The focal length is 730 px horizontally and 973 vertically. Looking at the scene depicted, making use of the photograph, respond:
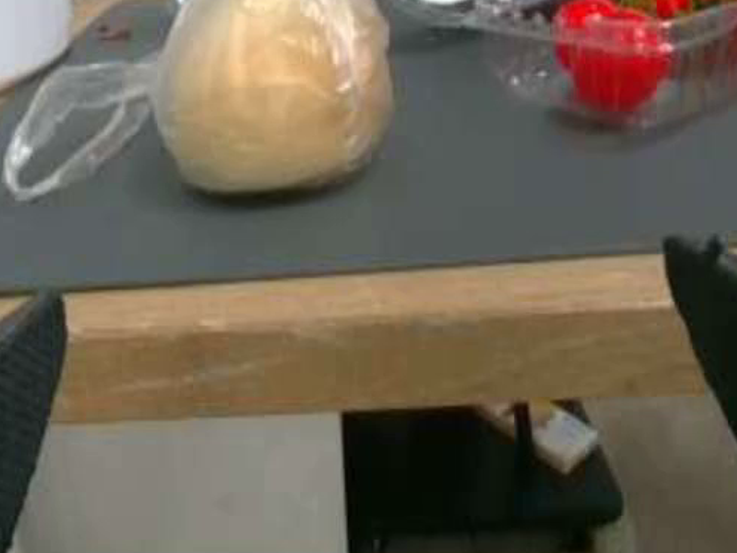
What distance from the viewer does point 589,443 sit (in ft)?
4.140

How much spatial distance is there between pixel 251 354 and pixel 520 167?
0.115m

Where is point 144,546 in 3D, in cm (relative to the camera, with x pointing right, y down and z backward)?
(-33.7, 30.5, -107.5)

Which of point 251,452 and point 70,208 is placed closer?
point 70,208

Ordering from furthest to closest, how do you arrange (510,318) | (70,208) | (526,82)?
(526,82) → (70,208) → (510,318)

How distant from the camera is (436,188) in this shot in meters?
0.245

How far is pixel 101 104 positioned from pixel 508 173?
16.7 centimetres

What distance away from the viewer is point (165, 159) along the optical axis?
0.899ft

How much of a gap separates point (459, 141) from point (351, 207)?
2.40 inches

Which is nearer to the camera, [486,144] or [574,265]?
[574,265]

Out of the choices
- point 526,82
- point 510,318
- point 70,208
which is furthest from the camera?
point 526,82

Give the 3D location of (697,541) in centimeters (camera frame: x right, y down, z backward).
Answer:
(53.7, 32.6, -125.8)

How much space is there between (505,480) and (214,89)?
107.3 cm

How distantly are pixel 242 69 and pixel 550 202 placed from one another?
0.333ft

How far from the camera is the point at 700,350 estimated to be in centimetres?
11.5

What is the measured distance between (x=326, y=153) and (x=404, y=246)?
3.8cm

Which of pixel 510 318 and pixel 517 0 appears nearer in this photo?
pixel 510 318

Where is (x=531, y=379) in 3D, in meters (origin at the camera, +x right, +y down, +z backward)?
(0.042, 0.020, -0.193)

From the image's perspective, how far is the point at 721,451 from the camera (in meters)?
1.439

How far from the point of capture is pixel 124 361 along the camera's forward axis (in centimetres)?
18.9

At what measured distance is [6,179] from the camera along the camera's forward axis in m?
0.245

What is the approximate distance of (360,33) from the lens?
0.228m

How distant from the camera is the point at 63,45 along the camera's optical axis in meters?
0.408
